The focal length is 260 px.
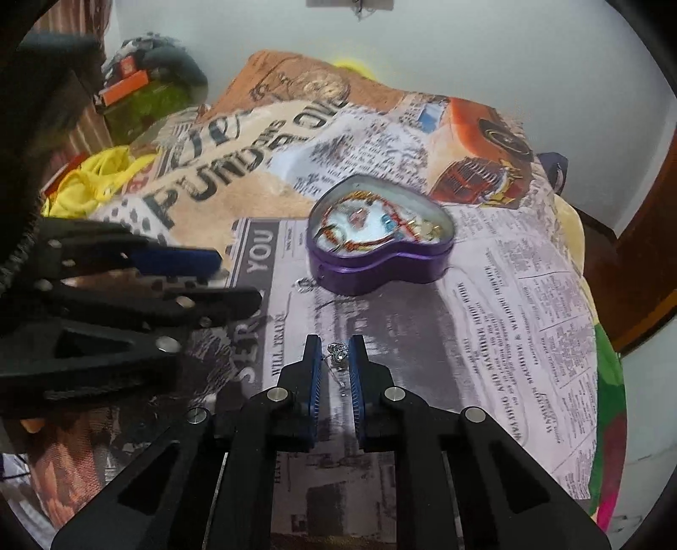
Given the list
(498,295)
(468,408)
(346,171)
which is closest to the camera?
(468,408)

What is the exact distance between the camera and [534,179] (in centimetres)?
29.9

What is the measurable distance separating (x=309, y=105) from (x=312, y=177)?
14.2 centimetres

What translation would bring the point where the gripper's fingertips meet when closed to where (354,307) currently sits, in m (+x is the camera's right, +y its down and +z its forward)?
(0.013, -0.020, 0.027)

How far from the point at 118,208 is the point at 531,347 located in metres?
0.323

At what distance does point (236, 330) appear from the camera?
14.4 centimetres

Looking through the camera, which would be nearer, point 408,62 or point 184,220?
point 184,220

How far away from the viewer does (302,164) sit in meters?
0.230

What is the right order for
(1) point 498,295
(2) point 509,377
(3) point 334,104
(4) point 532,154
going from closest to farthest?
1. (2) point 509,377
2. (1) point 498,295
3. (3) point 334,104
4. (4) point 532,154

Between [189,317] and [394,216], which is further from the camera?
[394,216]

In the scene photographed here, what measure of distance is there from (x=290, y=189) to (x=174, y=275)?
135 mm

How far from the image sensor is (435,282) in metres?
0.169

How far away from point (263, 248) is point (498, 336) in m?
0.174

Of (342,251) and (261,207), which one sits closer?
(342,251)

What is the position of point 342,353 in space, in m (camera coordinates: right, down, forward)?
(0.006, 0.038, 0.133)

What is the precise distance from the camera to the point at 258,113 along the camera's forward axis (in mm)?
290

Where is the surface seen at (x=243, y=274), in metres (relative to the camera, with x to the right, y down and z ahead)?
(-0.059, -0.004, 0.172)

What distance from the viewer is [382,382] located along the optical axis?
8.6cm

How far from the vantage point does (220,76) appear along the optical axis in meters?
1.097

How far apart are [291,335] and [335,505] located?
9.3cm

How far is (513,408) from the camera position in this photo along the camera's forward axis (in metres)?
0.104

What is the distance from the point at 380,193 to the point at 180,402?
0.195 m

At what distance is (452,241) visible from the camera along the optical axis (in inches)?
5.93

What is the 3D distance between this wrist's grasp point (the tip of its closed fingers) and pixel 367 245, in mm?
71

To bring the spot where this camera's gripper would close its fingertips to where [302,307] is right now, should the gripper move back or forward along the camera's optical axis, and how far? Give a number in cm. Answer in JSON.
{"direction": "forward", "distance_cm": 2.8}

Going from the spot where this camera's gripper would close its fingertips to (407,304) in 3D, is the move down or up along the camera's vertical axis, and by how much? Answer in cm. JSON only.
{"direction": "up", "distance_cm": 2.2}

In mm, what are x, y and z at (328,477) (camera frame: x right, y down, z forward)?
(-1, 87, 91)
